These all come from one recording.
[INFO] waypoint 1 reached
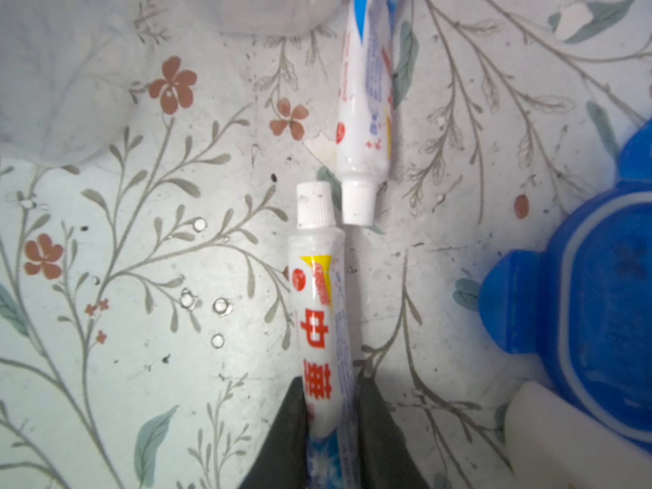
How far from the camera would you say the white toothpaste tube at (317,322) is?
About 7.9 centimeters.

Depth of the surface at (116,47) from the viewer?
Close to 10.7 centimeters.

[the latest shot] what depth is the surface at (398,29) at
10.2 centimeters, roughly.

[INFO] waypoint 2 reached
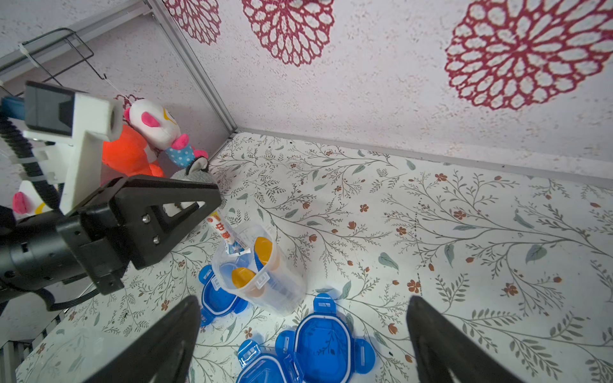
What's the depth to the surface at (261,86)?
The camera is 58.7 centimeters from the surface at (261,86).

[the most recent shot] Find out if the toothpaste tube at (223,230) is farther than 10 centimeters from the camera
Yes

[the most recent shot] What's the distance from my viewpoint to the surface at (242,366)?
30.3 centimeters or so.

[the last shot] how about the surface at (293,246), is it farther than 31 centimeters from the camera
Yes

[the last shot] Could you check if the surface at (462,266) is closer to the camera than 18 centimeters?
No

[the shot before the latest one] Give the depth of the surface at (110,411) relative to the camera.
It's about 10.4 centimeters away.

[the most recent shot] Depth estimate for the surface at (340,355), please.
I'd say 27.9 centimeters.

